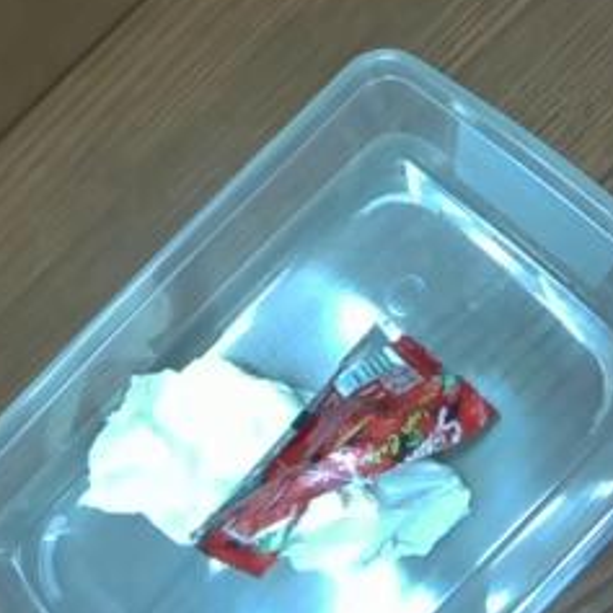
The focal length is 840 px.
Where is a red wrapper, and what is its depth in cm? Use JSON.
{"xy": [394, 412], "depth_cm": 36.2}
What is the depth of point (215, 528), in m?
0.344
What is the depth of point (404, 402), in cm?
36.6
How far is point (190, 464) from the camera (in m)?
0.388
